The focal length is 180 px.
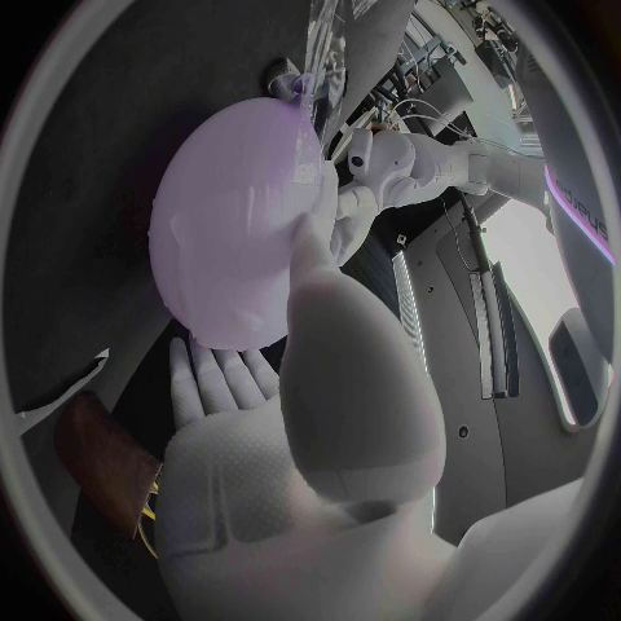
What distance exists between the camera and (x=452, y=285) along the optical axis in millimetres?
1483

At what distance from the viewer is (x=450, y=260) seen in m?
1.605

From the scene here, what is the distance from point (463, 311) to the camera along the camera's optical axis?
1250 mm

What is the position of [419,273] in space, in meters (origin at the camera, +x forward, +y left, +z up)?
(2.040, -1.531, 0.384)

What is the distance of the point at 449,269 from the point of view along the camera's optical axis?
1.582 m

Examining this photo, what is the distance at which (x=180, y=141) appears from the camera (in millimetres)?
86

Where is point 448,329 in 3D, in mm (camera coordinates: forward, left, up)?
(1337, -1357, -154)

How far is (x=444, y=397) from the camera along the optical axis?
108.3cm

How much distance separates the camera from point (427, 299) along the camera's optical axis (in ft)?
5.719

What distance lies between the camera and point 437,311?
1.537m

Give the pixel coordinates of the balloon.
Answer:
(233,233)
